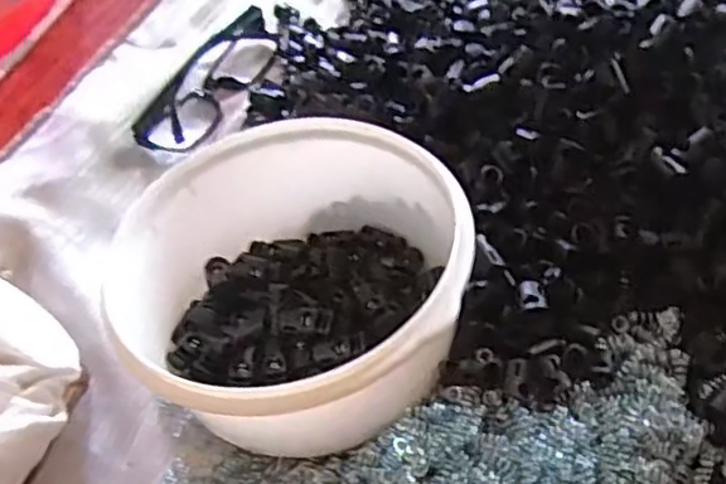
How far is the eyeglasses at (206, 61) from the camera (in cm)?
50.4
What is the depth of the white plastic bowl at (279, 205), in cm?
36.5
